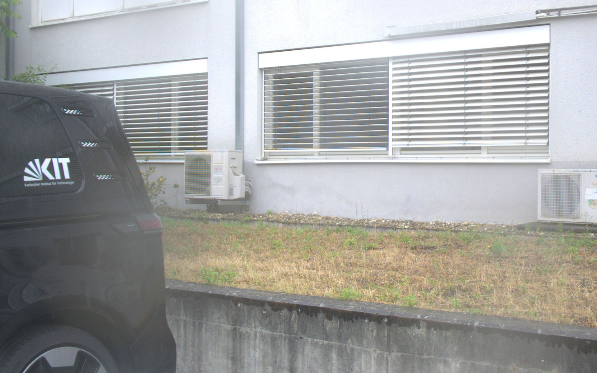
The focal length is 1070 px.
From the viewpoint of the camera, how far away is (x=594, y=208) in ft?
33.9

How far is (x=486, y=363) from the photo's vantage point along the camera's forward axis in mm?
5231

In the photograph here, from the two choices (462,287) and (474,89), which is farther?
(474,89)

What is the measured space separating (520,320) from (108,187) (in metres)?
2.21

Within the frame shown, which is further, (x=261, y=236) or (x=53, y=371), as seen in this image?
(x=261, y=236)

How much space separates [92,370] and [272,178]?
893 centimetres

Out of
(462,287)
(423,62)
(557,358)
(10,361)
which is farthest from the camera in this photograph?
(423,62)

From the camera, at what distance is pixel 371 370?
5685 millimetres

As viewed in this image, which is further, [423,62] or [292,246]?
[423,62]

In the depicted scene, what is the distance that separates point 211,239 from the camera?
1093 cm

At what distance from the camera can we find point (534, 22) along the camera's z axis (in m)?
11.1

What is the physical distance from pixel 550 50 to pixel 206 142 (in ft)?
24.3

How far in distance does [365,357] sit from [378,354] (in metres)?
0.08

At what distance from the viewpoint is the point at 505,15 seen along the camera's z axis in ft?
37.4

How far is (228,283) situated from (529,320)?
2.27 m

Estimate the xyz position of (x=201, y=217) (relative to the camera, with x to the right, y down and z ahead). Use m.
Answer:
(-1.22, 0.44, 13.73)

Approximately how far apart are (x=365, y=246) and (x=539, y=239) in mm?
1671

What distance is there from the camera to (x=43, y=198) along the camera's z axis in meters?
4.90

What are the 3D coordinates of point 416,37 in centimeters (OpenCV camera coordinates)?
(138, -165, 1220)

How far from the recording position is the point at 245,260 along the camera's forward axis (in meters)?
9.10

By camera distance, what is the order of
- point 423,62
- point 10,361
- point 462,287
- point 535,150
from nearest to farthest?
point 10,361 < point 462,287 < point 535,150 < point 423,62

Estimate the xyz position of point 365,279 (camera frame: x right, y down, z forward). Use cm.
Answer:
(47, 66, 728)

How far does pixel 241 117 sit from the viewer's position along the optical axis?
46.6ft
